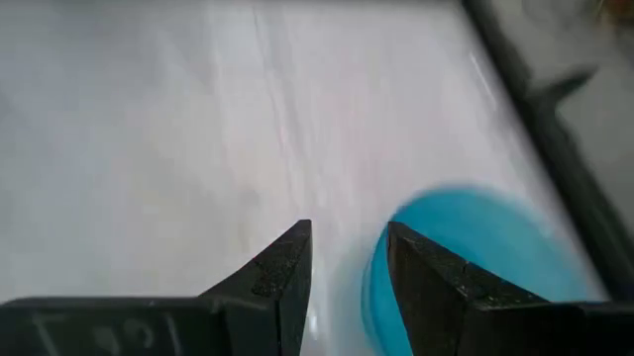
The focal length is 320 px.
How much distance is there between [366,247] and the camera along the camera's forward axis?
8.13 inches

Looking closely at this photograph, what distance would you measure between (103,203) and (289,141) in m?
0.120

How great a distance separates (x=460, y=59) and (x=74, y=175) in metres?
0.324

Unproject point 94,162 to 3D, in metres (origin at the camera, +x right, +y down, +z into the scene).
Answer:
(-0.136, -0.010, 0.193)

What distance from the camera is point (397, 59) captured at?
0.942 feet

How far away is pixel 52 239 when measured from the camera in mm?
171

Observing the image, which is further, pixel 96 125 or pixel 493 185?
pixel 493 185

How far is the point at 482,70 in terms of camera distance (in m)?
0.304

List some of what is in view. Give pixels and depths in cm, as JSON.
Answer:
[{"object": "cyan bowl", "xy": [495, 232], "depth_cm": 22.2}]

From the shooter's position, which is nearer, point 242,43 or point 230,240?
point 230,240

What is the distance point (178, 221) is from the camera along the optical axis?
18.9 centimetres

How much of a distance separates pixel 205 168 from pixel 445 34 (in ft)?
0.876

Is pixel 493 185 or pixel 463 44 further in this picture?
pixel 463 44

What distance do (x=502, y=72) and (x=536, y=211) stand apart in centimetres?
13.5

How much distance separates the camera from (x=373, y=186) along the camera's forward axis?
8.93 inches

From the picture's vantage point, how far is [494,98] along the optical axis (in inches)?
11.50

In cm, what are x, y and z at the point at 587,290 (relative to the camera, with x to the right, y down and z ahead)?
(19.3, 7.9, 22.7)

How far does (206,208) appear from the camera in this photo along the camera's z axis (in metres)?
0.196
